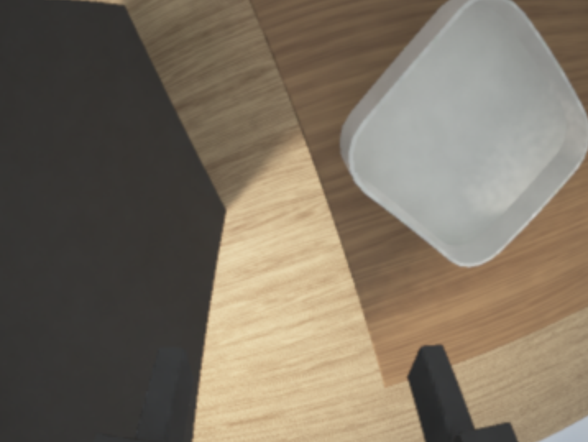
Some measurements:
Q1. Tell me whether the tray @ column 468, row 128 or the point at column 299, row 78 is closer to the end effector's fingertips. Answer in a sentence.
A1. The point at column 299, row 78, it's closer.

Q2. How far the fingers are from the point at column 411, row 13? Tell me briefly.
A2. About 27.8 cm straight-line.

